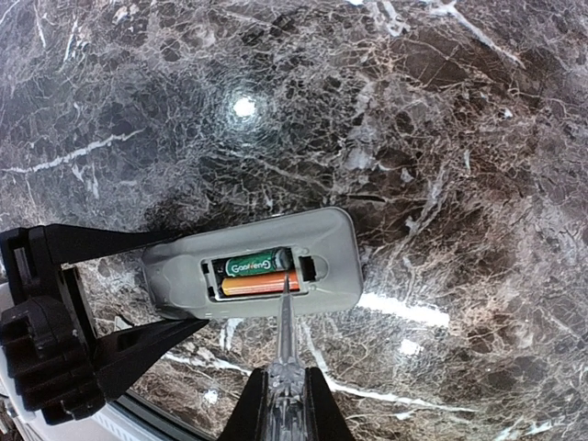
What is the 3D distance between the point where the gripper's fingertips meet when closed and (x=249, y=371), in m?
0.12

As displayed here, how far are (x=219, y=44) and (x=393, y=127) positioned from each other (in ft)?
0.35

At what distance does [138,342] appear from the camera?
16.1 cm

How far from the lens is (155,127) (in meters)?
0.18

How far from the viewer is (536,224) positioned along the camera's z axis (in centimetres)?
12.0

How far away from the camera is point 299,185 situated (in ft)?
0.52

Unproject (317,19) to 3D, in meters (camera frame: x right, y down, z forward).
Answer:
(0.016, -0.102, 0.137)

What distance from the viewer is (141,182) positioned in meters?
0.20

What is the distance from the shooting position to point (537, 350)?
0.13 metres

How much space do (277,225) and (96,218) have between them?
0.16 m

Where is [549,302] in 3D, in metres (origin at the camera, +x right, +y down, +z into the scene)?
(0.140, 0.043, 0.122)

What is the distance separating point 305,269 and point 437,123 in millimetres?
92

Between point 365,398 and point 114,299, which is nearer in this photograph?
point 365,398

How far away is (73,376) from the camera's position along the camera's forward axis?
0.208 feet

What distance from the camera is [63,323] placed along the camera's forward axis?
0.07m

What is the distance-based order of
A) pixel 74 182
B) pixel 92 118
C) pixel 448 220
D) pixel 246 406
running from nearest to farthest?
pixel 246 406 < pixel 448 220 < pixel 92 118 < pixel 74 182

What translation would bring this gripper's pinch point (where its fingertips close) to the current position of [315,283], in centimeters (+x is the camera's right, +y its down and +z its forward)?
(1.4, -2.3, 4.9)

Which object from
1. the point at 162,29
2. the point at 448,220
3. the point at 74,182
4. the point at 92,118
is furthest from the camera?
the point at 74,182

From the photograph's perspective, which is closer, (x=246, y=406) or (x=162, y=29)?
(x=246, y=406)

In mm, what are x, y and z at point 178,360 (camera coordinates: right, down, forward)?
(-82, 107, 217)

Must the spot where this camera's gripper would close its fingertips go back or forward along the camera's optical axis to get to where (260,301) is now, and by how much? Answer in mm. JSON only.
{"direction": "forward", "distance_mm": 60}

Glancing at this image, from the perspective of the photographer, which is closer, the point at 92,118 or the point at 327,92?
the point at 327,92

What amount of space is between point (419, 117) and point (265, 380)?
0.13 m

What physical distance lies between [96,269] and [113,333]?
84 mm

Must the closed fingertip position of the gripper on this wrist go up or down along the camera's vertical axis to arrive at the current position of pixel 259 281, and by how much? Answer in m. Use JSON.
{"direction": "up", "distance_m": 0.023}

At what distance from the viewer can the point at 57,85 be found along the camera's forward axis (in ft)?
0.70

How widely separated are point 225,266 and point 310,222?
50mm
